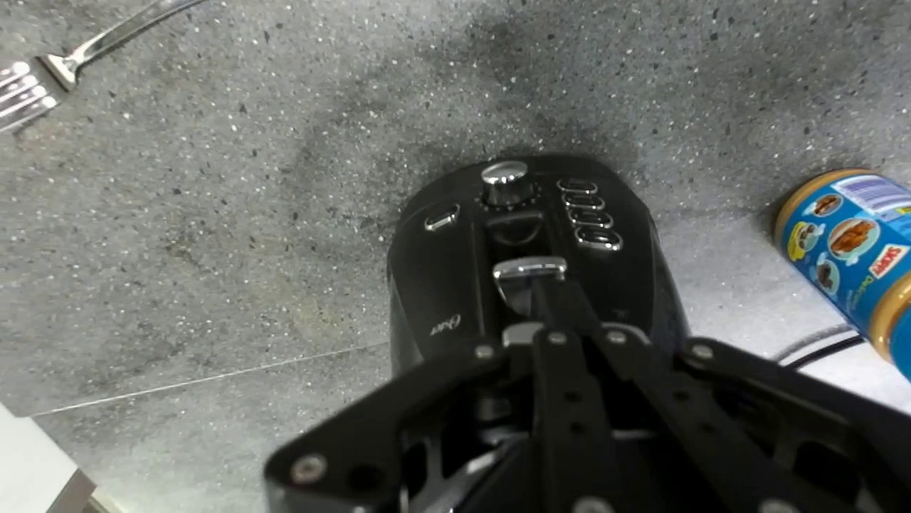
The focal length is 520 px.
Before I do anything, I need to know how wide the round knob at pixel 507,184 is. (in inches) 0.9 in
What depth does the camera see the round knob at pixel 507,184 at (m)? 0.251 m
